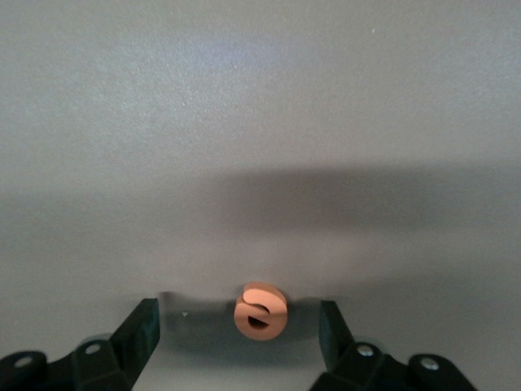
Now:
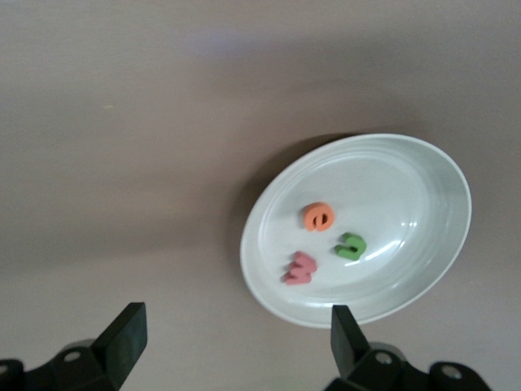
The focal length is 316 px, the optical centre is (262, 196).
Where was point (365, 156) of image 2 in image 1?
out of view
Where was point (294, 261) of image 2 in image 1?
out of view
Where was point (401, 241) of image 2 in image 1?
out of view
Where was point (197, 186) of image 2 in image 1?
out of view
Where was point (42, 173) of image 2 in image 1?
[502, 148]
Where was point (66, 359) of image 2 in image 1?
on the gripper
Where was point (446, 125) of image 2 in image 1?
out of view
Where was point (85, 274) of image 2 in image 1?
[479, 350]
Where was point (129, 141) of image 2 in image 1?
out of view
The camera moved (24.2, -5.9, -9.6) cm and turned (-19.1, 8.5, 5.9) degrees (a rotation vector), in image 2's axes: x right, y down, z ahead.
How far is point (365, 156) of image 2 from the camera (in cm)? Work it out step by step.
Match in image 1: out of view, so can't triangulate
Depth by eye ≈ 24.4 cm
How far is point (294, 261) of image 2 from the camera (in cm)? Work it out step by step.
Match in image 1: out of view, so can't triangulate
Depth by eye ≈ 29.1 cm
